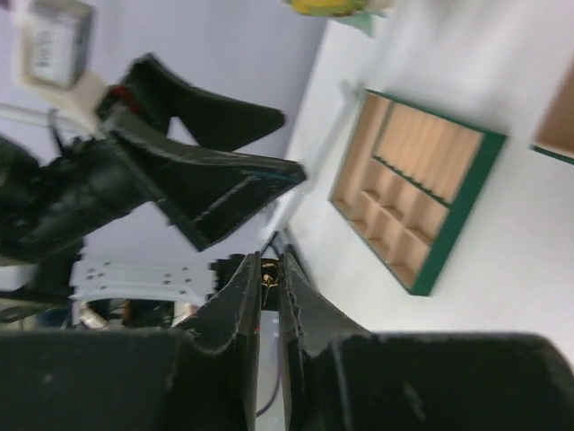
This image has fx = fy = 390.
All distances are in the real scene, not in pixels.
1. Distance between point (12, 57) and point (242, 59) please
From point (12, 57) to point (242, 59) it is 0.395 m.
2. What's the difference between how far point (12, 57) is and how far point (65, 187) is from the camera?
The depth of point (12, 57) exceeds that of point (65, 187) by 0.376 m.
3. Determine whether point (37, 69) is located at a distance greater than 0.1 m from the camera. Answer yes or no.
Yes
